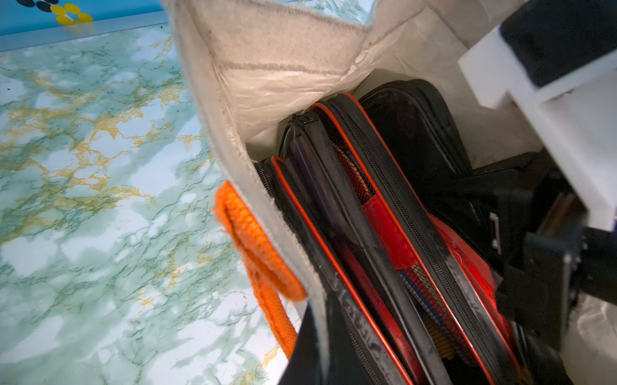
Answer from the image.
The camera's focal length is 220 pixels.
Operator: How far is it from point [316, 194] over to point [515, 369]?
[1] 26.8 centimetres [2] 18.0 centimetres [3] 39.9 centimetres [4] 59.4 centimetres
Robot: 2
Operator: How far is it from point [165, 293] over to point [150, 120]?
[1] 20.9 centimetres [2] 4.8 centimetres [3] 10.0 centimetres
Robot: 1
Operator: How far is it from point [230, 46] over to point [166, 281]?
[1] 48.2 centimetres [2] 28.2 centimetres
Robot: 2
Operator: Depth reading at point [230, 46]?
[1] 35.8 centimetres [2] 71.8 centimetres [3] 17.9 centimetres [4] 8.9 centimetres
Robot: 4
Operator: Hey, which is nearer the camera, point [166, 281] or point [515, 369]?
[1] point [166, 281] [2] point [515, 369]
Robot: 2
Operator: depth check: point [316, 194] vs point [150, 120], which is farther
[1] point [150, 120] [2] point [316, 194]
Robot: 1
